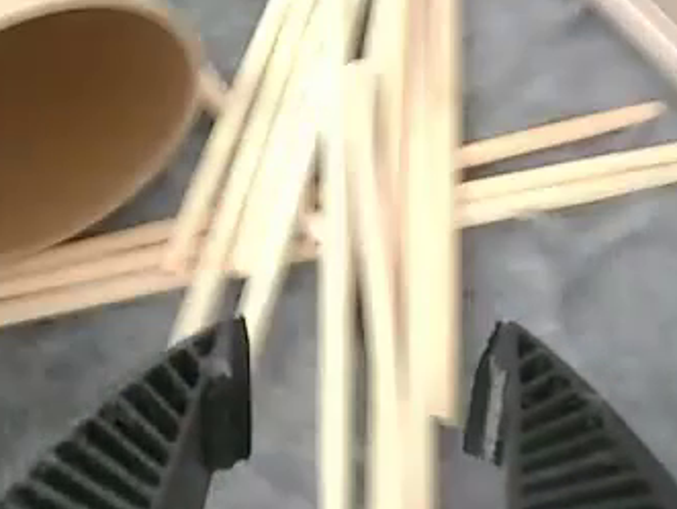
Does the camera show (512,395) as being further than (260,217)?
No

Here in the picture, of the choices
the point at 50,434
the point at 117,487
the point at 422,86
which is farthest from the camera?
the point at 422,86

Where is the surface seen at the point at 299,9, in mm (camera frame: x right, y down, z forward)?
(-10, -63, 234)

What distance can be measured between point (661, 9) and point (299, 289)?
0.115m

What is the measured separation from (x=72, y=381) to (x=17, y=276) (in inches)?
1.06

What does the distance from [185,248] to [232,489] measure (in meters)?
0.055

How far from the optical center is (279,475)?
0.206 meters

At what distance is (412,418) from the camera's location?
0.204 meters

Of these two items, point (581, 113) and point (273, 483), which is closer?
point (273, 483)

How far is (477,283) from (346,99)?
55 mm

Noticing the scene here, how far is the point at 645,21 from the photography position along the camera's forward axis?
9.33 inches

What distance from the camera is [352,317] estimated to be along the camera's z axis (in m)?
0.215

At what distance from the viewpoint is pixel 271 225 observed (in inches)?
8.39

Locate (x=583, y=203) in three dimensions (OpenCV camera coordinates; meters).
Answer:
(0.061, -0.013, 0.228)

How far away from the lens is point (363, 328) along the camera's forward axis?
21.6 cm

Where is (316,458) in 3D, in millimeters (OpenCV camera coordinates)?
(-5, 45, 207)

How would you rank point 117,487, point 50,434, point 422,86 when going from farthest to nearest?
point 422,86
point 50,434
point 117,487

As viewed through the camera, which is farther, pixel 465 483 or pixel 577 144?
pixel 577 144

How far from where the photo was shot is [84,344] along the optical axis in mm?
211

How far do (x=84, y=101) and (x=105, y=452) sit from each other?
5.37 inches

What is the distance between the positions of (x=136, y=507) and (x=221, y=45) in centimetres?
16.2

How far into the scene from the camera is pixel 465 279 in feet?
0.729

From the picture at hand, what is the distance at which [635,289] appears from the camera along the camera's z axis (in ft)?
0.736
